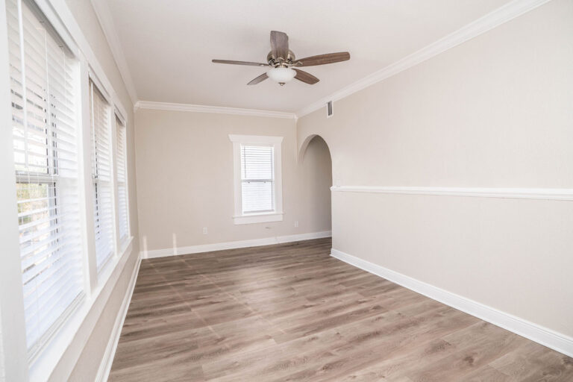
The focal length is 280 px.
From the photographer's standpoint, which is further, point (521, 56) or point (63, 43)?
point (521, 56)

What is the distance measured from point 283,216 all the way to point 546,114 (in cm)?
414

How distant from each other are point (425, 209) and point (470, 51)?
1.53m

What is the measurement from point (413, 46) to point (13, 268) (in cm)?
334

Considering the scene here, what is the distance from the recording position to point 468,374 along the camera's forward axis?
1.76 m

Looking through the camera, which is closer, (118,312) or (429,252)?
(118,312)

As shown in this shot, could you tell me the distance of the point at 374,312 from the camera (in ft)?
8.50

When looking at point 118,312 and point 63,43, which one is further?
point 118,312

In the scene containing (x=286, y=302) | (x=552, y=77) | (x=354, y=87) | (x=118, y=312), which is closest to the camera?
(x=552, y=77)

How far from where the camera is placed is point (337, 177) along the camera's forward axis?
4.35 meters

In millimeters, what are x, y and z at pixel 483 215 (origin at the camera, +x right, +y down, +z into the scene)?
(1736, 220, 2424)

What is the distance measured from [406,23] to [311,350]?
9.16 ft

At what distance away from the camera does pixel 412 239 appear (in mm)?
3109

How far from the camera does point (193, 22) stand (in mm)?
2307

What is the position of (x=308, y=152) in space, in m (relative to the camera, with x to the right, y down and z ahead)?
(0.46, -0.80, 5.74)

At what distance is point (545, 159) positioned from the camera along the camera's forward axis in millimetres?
2037

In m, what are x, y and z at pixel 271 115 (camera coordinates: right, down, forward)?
(-0.28, -1.46, 5.30)

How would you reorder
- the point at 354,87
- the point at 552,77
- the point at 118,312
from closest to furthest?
1. the point at 552,77
2. the point at 118,312
3. the point at 354,87

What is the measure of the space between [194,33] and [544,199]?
313 cm

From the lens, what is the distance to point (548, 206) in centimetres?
202

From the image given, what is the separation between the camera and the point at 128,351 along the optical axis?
2.06 m

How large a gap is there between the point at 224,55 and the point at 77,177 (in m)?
2.01

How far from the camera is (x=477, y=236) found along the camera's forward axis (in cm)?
247
